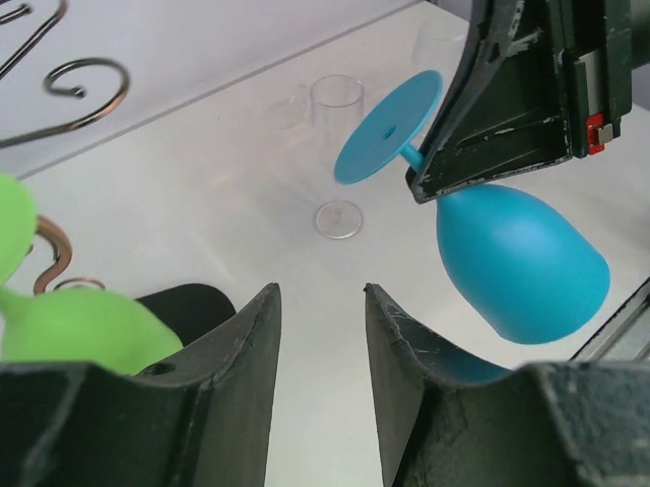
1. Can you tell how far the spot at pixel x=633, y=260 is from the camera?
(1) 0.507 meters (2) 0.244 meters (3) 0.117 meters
1
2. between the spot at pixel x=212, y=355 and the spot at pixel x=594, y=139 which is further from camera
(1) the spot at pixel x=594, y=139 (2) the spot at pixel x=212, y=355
1
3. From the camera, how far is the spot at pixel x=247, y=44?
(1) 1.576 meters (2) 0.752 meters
2
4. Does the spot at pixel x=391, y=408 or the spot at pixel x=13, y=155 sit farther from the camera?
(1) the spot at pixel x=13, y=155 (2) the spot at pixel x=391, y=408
1
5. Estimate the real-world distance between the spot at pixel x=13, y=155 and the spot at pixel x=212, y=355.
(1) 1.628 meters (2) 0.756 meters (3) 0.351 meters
2
